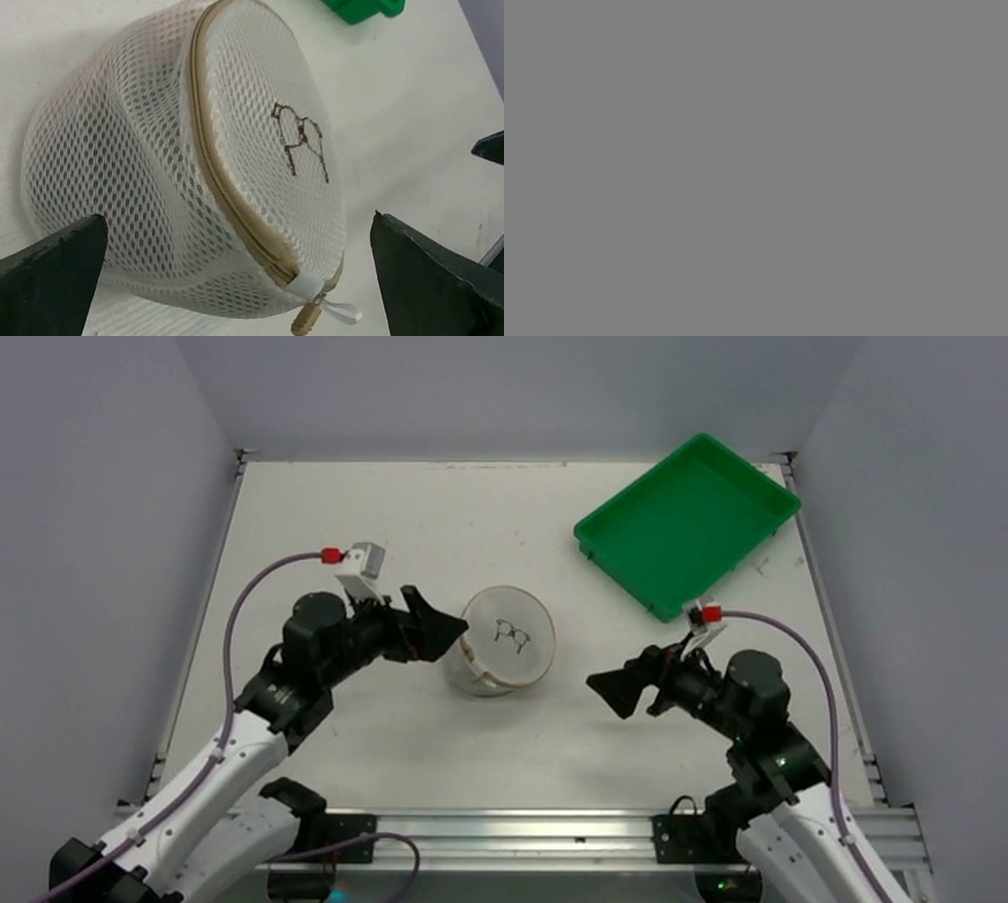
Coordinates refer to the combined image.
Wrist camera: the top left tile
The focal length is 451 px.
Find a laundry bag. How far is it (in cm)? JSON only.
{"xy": [182, 151], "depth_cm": 18.9}
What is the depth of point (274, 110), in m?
0.222
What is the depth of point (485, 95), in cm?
66.9
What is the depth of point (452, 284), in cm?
8.7
